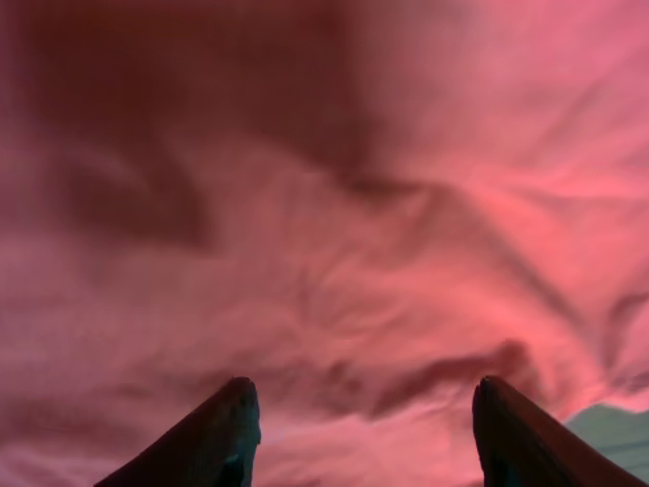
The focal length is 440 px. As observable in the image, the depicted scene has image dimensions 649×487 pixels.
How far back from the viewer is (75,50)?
0.104 m

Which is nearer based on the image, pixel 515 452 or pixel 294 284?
pixel 515 452

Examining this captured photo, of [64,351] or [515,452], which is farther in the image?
[64,351]

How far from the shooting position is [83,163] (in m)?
0.112

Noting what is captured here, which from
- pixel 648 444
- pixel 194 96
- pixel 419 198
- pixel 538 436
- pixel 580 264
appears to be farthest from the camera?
pixel 648 444

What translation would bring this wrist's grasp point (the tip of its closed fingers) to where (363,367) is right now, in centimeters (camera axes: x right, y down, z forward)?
(0.5, 0.9, 5.6)

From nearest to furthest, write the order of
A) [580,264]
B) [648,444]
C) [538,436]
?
[538,436] < [580,264] < [648,444]

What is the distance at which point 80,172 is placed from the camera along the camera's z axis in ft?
0.370

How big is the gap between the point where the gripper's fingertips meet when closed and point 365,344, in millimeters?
53

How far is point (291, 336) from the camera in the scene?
0.459ft

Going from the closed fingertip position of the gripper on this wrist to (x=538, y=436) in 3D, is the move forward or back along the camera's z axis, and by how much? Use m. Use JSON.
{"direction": "back", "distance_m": 0.032}

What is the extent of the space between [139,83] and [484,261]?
116mm

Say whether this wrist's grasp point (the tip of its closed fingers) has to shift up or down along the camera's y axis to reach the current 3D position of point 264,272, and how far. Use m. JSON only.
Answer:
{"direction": "up", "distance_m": 0.025}

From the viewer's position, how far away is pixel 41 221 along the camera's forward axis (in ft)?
0.375

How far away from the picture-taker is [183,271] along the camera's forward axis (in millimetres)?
126

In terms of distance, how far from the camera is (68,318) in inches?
4.86

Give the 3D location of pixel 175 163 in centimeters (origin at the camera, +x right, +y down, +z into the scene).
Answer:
(-3.8, -2.1, 11.7)

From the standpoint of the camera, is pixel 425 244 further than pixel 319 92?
Yes

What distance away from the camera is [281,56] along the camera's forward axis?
11.3 cm

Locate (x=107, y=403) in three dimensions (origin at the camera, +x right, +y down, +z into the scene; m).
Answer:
(-0.063, 0.047, 0.134)

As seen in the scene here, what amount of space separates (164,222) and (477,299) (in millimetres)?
105

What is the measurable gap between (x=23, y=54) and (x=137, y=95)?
2.3cm

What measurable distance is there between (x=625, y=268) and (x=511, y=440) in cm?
13.1

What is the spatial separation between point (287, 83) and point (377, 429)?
0.123m

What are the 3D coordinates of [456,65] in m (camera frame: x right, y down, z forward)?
(0.038, -0.052, 0.124)

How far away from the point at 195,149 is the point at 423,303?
0.087 m

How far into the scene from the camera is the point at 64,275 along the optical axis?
120 mm
